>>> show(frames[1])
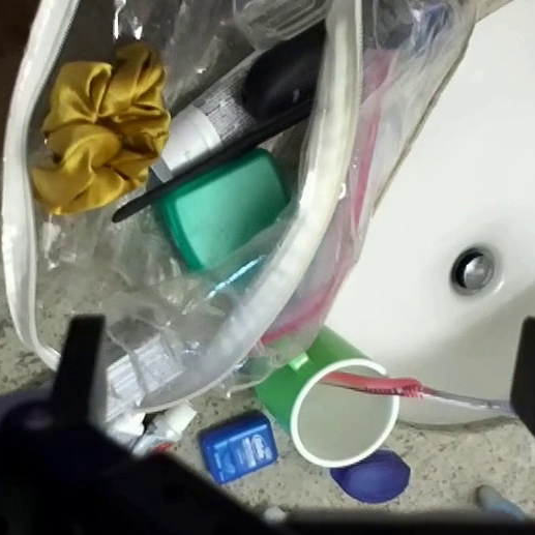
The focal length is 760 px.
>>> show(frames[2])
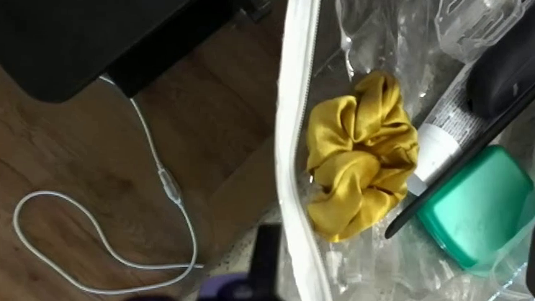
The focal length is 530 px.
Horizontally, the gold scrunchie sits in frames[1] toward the left.
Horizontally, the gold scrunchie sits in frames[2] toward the right.
